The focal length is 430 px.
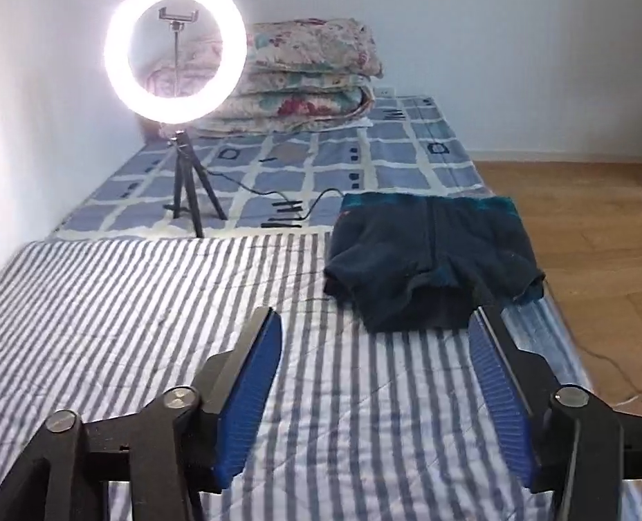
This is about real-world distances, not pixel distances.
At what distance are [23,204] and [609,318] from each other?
1.480m

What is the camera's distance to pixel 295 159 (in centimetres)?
105.8

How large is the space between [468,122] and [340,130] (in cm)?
82.8

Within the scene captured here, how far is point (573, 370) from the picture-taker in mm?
452

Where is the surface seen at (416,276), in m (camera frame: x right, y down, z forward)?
(0.125, 0.023, 0.543)

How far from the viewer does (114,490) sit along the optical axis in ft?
1.164

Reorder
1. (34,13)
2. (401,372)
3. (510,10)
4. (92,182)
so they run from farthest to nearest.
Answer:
(510,10), (92,182), (34,13), (401,372)

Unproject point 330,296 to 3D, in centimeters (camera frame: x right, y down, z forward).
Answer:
(1.3, 5.3, 60.7)

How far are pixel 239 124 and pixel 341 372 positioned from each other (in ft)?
3.008

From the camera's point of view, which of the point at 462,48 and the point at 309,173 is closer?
the point at 309,173

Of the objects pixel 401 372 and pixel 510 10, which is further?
pixel 510 10

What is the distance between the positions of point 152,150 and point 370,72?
721 millimetres

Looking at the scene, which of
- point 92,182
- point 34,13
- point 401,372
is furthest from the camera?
point 92,182

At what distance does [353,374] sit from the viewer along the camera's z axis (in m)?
0.486

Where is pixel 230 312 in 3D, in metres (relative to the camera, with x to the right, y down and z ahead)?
(-0.129, 0.076, 0.590)

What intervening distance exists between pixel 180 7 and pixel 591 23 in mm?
1773

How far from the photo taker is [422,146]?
1126 mm

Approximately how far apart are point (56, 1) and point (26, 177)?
42.7 centimetres

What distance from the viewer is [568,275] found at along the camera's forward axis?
44.12 inches

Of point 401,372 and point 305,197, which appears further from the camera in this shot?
point 305,197

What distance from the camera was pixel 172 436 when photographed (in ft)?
0.253

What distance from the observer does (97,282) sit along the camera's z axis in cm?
65.8

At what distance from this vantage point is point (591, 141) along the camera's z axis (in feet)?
5.618
